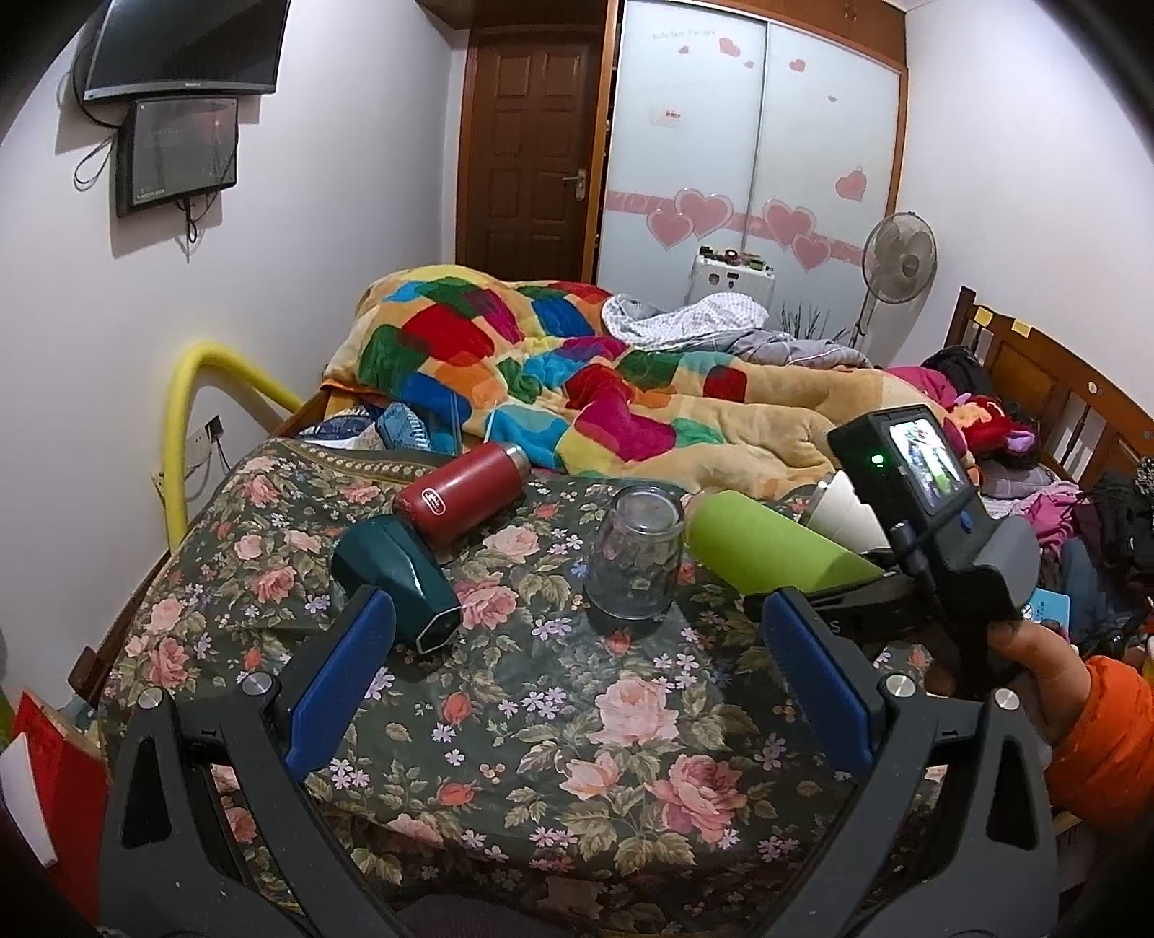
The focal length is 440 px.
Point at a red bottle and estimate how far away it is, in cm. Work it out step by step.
Pixel: (462, 493)
Edge pixels: (447, 463), (484, 520)
Apparent span = √((484 − 447)² + (520 − 463)²) = 68 px
Physical span ≈ 5.8 cm
Distance = focal length × physical span ÷ apparent span = 440 × 5.8 ÷ 68 = 37.5 cm
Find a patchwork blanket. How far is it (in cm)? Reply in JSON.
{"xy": [526, 359], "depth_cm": 89.6}
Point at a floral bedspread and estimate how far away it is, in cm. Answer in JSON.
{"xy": [619, 780], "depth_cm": 22.4}
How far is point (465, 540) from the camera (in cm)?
38.1
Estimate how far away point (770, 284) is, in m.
1.662
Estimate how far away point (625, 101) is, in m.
1.559
